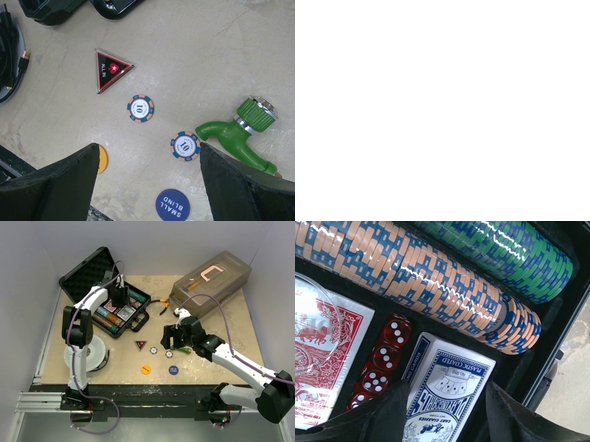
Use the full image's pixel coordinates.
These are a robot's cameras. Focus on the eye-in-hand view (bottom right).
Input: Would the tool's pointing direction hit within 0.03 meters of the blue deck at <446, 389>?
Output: Yes
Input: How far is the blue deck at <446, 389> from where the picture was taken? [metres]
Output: Roughly 0.168 meters
